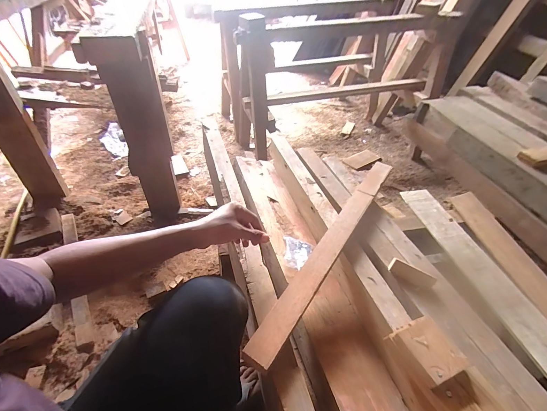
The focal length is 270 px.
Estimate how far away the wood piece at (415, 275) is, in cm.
55.8
